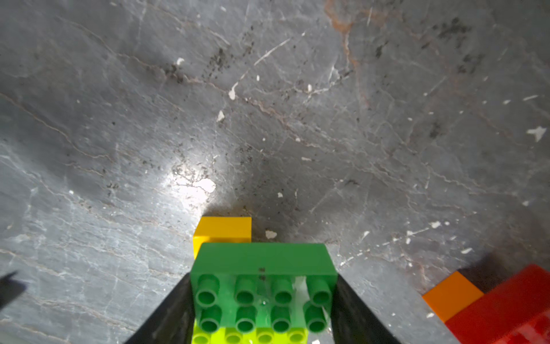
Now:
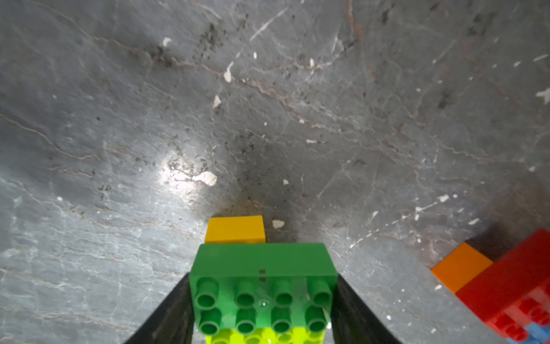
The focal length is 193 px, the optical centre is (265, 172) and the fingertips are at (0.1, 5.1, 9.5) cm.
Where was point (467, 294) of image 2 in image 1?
[457, 324]
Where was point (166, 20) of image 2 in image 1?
[181, 43]
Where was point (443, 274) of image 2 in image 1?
[434, 302]
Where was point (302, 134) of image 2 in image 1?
[297, 152]
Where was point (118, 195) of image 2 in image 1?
[123, 194]
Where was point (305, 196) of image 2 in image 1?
[298, 210]
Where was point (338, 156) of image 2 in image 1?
[331, 175]
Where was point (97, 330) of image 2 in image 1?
[90, 322]
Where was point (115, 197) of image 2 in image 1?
[120, 195]
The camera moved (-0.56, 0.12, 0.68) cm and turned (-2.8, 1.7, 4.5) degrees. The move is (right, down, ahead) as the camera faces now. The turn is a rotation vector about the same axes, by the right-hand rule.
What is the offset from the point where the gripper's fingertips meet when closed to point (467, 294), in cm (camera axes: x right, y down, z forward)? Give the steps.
Same point in image 1: (457, 324)
Lens distortion: small
With the camera's turn undone = (457, 324) rotated by (2.8, -1.7, -4.5) degrees = (450, 291)
Disparity in x = 450 - 467 = -17 px
Pixels from centre = 450 - 265 = 185 px
Depth = (focal length * move right - pixels from centre * move ahead) / disparity = (193 * (-0.56) - 185 * 0.68) / (-17) = (-108.08 - 125.8) / (-17) = -233.88 / (-17) = 13.8 cm
Right of the camera ~ 14.5 cm
Down from the camera ~ 8.1 cm
From the fingertips = (right, down, depth) - fingertips = (14.5, 8.1, 13.8) - (0.1, 5.1, 9.5) = (14.4, 3.0, 4.3) cm
Between the fingers? no
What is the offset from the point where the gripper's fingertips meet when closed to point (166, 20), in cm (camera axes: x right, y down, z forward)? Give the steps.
Same point in image 1: (181, 43)
Lens distortion: small
With the camera's turn undone = (181, 43) rotated by (2.8, -1.7, -4.5) degrees = (160, 35)
Disparity in y = 35 - 20 = 15 px
Pixels from centre = 35 - 172 = -137 px
Depth = (focal length * move down - pixels from centre * move ahead) / disparity = (193 * 0.12 - (-137) * 0.68) / 15 = (23.16 - (-93.16)) / 15 = 116.32 / 15 = 7.8 cm
Right of the camera ~ -4.0 cm
Down from the camera ~ -5.8 cm
From the fingertips = (right, down, depth) - fingertips = (-4.0, -5.8, 7.8) - (0.1, 5.1, 9.5) = (-4.1, -10.9, -1.7) cm
Between the fingers? no
